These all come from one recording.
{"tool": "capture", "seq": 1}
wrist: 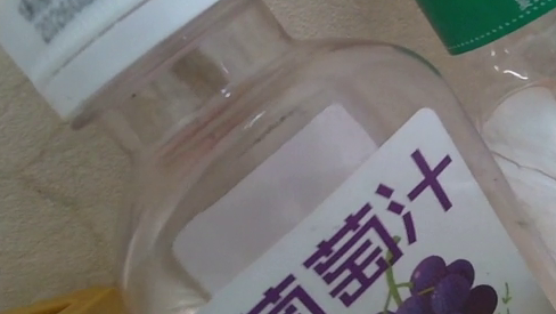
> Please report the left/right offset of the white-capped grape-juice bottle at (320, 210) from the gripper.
Left by 0.3 cm.
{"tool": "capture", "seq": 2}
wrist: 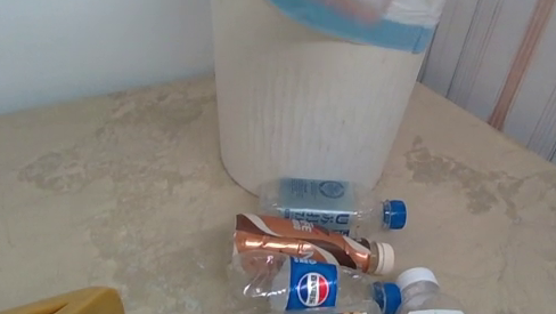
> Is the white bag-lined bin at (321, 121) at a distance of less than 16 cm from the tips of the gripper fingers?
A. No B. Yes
A.
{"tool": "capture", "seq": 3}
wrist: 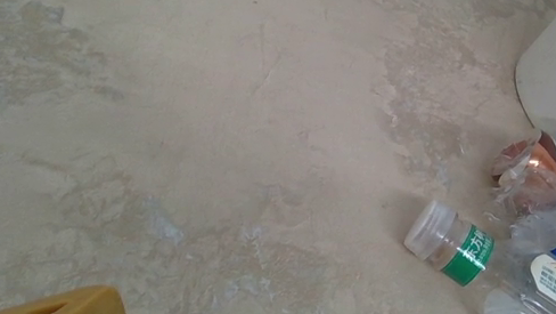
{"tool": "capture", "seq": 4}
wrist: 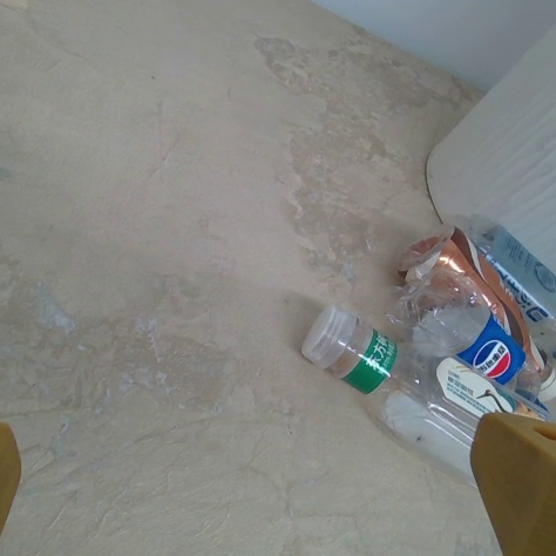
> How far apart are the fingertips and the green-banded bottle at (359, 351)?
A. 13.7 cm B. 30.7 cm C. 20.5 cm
C.
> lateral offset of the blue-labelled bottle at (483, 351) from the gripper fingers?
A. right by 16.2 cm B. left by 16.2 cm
A.
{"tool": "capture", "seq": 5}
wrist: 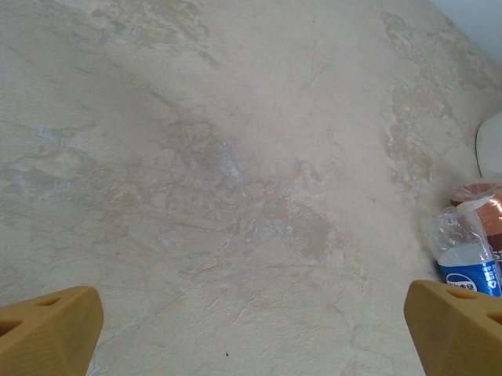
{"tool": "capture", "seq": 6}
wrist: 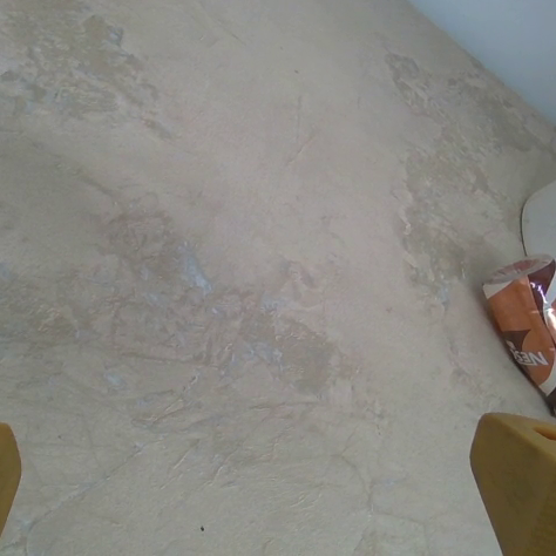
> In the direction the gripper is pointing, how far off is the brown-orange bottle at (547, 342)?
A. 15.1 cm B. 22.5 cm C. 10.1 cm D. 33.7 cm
B.
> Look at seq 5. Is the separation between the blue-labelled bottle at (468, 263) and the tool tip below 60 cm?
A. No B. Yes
B.
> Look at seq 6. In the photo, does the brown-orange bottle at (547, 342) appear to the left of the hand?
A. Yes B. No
B.
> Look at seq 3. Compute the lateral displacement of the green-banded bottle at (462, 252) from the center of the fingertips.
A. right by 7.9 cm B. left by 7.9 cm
A.
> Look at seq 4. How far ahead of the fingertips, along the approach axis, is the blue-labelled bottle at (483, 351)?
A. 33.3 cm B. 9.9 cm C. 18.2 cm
C.
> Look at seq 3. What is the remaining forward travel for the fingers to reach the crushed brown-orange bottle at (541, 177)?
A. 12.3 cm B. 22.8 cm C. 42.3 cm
B.
